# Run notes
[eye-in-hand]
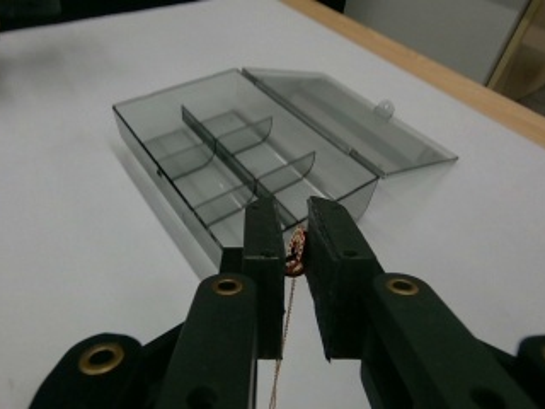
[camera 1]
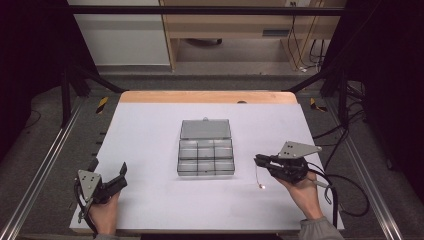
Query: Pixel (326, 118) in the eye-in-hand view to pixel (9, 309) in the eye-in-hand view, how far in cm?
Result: About 30.5cm, straight-line.
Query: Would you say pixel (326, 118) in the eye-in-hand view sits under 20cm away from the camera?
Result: Nope
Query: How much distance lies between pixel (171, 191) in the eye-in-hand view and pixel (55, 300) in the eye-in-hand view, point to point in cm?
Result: About 9.9cm.
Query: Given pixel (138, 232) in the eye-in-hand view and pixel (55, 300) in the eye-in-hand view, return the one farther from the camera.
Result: That's pixel (138, 232) in the eye-in-hand view.
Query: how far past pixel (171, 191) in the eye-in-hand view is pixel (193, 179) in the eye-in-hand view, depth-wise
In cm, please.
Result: Estimated 5.3cm.
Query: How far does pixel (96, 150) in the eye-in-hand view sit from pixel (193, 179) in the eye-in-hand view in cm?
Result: That's roughly 9.8cm.
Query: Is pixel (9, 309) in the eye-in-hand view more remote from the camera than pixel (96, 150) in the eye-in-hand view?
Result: Nope
